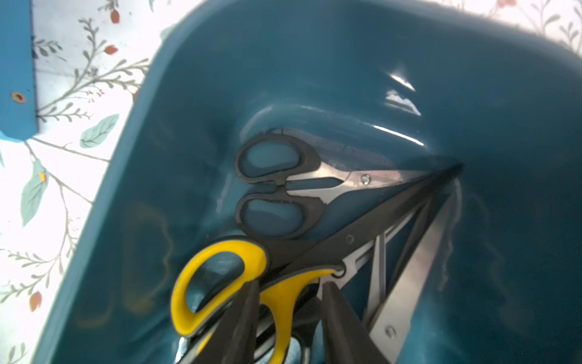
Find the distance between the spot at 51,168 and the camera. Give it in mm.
132 millimeters
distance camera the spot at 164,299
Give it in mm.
119 millimeters
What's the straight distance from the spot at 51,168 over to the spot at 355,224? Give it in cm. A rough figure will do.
19 centimeters
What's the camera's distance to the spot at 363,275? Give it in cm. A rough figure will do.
12 centimeters
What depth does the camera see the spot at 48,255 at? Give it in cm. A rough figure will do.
13 centimeters
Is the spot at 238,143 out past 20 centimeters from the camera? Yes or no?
no
